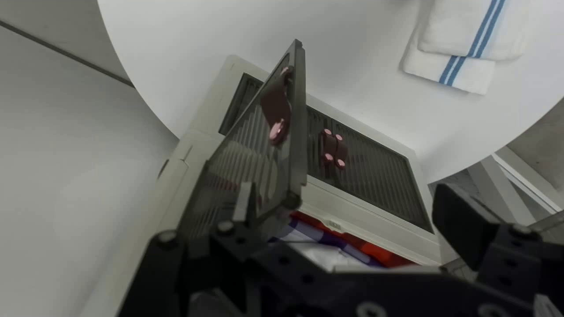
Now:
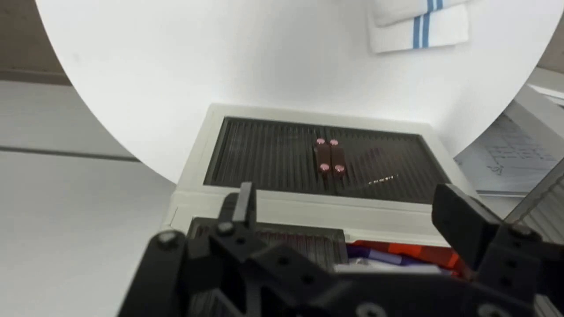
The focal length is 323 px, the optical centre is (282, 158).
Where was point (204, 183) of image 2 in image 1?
[219, 131]
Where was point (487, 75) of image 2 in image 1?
[478, 128]
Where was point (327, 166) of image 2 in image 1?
[331, 157]
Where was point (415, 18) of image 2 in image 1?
[452, 56]
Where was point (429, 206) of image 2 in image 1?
[405, 222]
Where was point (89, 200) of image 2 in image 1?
[53, 100]
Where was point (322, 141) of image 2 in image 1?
[329, 132]
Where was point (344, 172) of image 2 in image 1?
[343, 168]
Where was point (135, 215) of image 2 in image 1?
[102, 135]
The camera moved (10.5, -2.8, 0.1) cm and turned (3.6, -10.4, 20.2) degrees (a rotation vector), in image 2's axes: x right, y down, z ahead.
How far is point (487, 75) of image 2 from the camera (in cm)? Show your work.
Same point in image 1: (478, 128)
Lens distortion: small
Corrected for the turn = (478, 128) rotated by (-3.6, 10.4, -20.2) degrees = (542, 60)
Parallax in x = 542 - 487 = 55 px
Pixels from centre = 542 - 282 = 260 px
Depth = (focal length * move right - pixels from centre * move ahead) / parallax = (323 * 10.5 - 260 * 0.1) / 55 = (3391.5 - 26) / 55 = 3365.5 / 55 = 61.2 cm
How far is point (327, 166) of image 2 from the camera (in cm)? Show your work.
Same point in image 1: (331, 157)
Lens distortion: small
Corrected for the turn = (331, 157) rotated by (-3.6, 10.4, -20.2) degrees = (392, 149)
Parallax in x = 392 - 327 = 65 px
Pixels from centre = 392 - 282 = 110 px
Depth = (focal length * move right - pixels from centre * move ahead) / parallax = (323 * 10.5 - 110 * 0.1) / 65 = (3391.5 - 11) / 65 = 3380.5 / 65 = 52.0 cm
